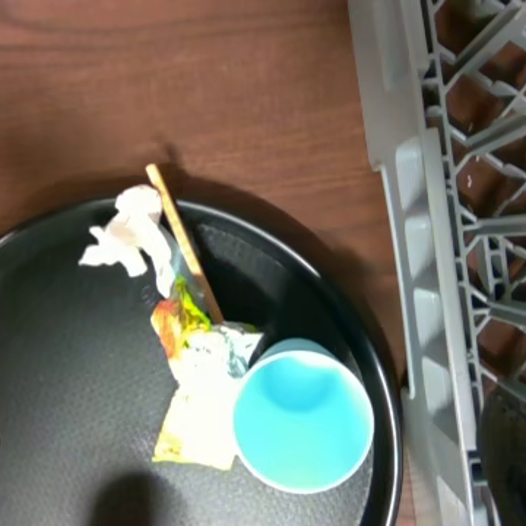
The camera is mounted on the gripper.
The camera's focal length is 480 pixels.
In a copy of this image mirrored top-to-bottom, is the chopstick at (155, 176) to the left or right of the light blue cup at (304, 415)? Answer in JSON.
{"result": "left"}
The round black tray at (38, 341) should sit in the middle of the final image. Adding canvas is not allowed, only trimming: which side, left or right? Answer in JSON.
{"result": "right"}
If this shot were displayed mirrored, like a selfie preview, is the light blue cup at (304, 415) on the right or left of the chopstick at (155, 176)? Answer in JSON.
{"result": "left"}
